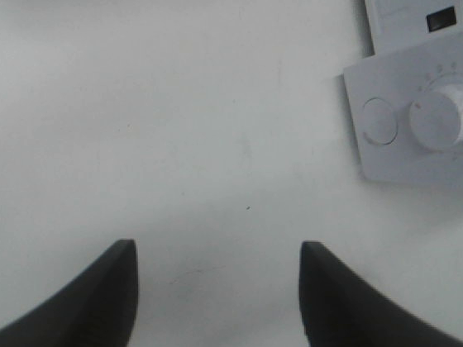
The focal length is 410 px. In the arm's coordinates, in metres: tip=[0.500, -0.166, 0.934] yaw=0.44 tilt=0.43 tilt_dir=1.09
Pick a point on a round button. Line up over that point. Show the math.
Round button: pixel (379, 124)
Going straight down, the gripper lands at: (124, 179)
Offset right in the picture ≈ 0.187 m
Offset up in the picture ≈ 0.039 m
Picture right, in the arm's axes = (cos(yaw), sin(yaw)) = (cos(0.44), sin(0.44)) = (0.905, 0.426)
Picture up, in the arm's axes = (-sin(yaw), cos(yaw)) = (-0.426, 0.905)
Move = offset right × picture right + offset up × picture up = 0.187 × (0.905, 0.426) + 0.039 × (-0.426, 0.905) = (0.153, 0.115) m
Goal = tip + move = (0.500, -0.166) + (0.153, 0.115) = (0.653, -0.051) m
Length of the move = √(0.153² + 0.115²) = 0.191 m
Already lined up (within 0.02 m)? 0.191 ≥ 0.02, so no
